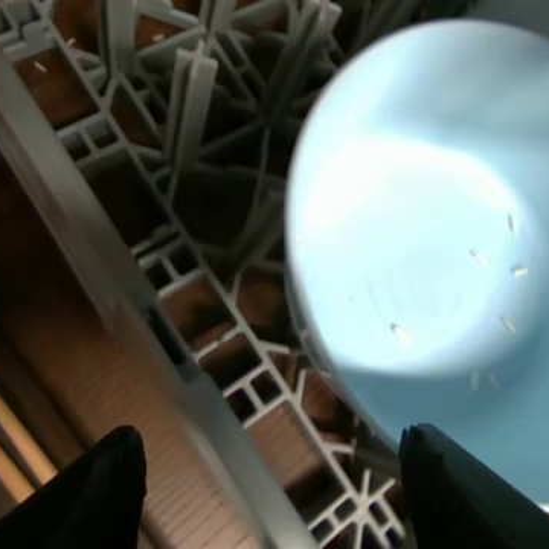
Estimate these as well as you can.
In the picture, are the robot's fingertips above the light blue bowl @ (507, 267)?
no

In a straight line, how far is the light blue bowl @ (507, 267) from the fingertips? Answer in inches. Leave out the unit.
4.2

